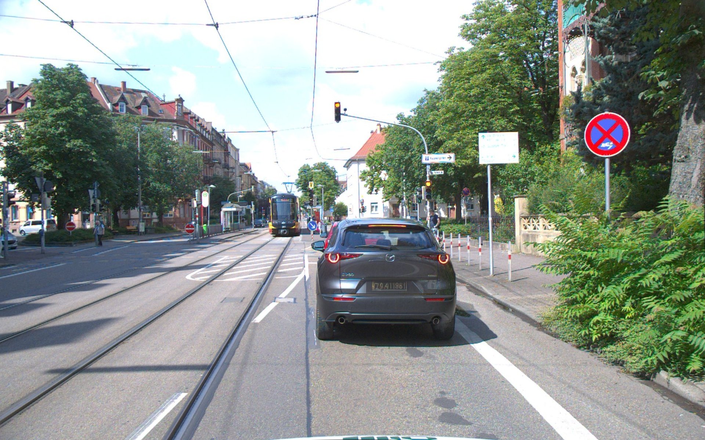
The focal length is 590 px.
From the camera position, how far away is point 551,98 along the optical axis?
36500 mm

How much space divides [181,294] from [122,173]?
4448 cm

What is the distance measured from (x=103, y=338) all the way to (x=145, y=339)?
0.52 meters

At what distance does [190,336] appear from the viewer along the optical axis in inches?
306

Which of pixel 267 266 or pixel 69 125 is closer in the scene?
pixel 267 266

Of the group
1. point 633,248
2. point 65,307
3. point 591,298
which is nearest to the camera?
point 633,248

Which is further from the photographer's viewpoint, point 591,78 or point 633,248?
point 591,78

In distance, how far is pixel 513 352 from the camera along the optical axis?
7043 mm

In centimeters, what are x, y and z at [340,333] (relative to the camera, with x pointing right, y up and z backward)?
(-22, -137, -730)

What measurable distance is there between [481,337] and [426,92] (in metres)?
48.5

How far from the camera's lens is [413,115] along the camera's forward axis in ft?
147

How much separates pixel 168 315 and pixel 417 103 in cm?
3829

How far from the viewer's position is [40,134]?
43.5 m

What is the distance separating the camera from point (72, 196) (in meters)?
50.2

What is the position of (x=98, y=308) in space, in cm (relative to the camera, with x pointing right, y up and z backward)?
(-462, -157, -1054)

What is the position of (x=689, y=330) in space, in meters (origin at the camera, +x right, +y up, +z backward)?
(3.14, -1.03, -5.62)

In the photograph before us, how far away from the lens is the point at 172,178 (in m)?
68.7

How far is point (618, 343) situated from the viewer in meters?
6.88

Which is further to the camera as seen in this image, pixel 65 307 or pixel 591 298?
pixel 65 307

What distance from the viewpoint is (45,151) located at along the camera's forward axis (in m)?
43.6

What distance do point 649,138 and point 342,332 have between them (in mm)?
7311

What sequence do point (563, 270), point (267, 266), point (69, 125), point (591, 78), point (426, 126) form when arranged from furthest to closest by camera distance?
point (69, 125), point (426, 126), point (267, 266), point (591, 78), point (563, 270)

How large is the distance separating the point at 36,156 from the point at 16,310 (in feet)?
143
